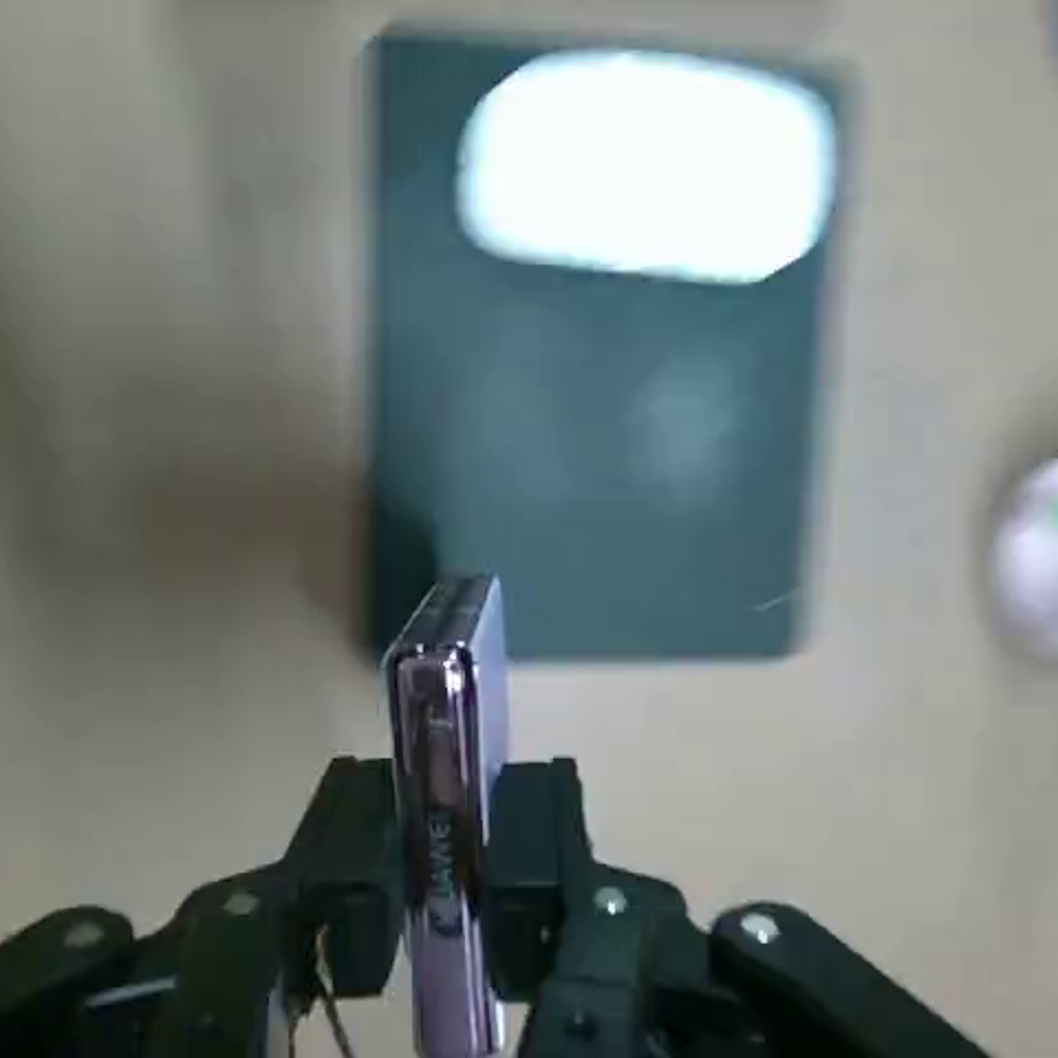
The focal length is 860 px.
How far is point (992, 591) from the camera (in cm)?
31.3
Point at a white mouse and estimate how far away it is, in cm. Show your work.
Position in the image: (649, 164)
Endpoints: (462, 142), (835, 184)
Size in the image = √((835 - 462)² + (184 - 142)²) = 375 px
Physical size ≈ 12.4 cm
Distance from the camera = focal length · physical size / size in the image = 860 · 12.4 / 375 = 28.4 cm
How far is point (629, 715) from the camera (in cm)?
30.2
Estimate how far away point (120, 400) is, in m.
0.264
